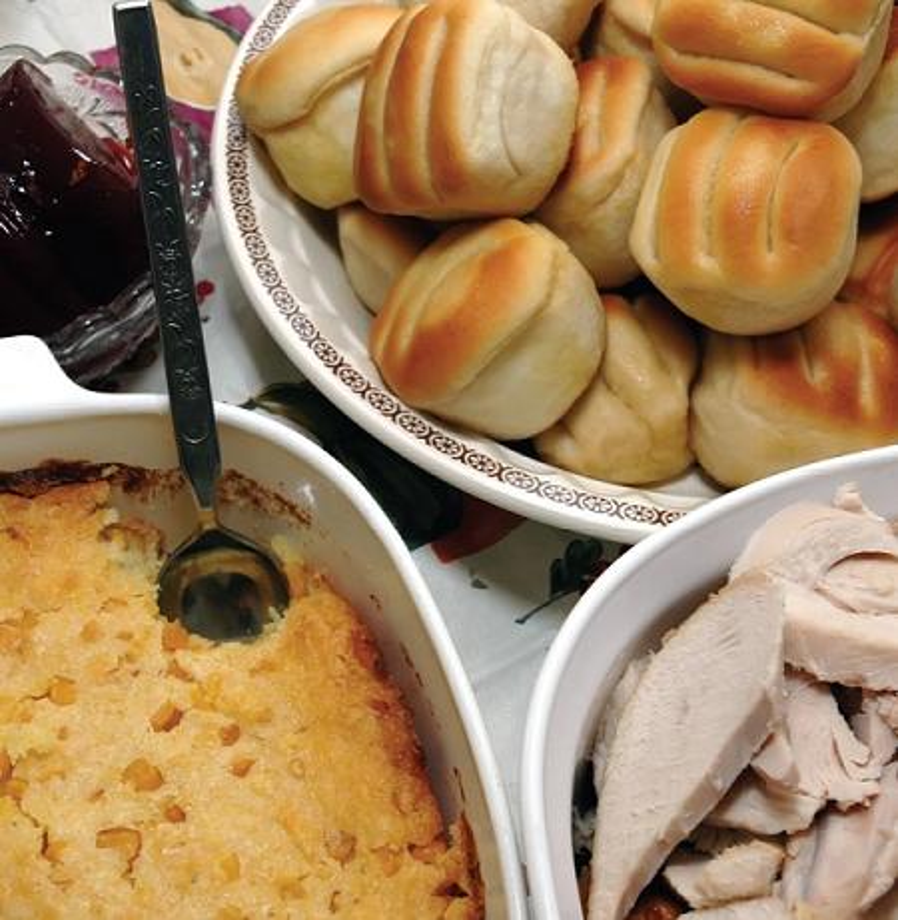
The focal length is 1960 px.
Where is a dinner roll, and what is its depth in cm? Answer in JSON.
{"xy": [491, 330], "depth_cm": 59.9}
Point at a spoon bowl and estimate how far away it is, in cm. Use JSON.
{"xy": [222, 585], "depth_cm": 56.9}
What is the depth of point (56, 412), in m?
0.547
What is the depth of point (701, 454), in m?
0.632
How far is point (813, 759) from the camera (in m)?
0.501
